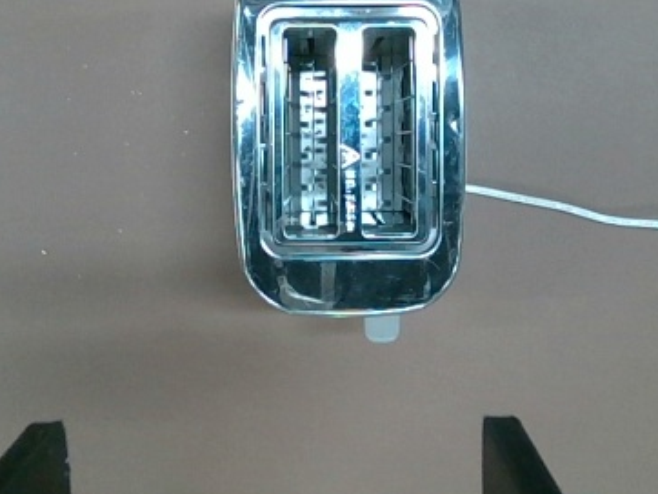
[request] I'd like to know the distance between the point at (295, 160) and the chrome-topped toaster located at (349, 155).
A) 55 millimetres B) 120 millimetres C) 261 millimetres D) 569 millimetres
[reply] A)
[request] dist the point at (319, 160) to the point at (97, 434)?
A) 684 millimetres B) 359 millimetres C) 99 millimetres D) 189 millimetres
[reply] B)
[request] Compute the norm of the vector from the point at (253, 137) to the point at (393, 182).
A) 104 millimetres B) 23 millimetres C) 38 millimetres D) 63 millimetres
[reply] A)
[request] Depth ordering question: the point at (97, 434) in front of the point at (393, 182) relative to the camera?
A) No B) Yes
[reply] A)
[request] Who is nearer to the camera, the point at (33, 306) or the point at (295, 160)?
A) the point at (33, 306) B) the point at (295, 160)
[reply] B)
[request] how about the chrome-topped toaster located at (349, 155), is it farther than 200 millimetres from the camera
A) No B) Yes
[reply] B)
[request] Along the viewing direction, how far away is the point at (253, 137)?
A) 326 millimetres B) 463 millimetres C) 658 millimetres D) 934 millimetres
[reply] B)
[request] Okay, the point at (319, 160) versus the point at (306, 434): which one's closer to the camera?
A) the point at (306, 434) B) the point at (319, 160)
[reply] B)
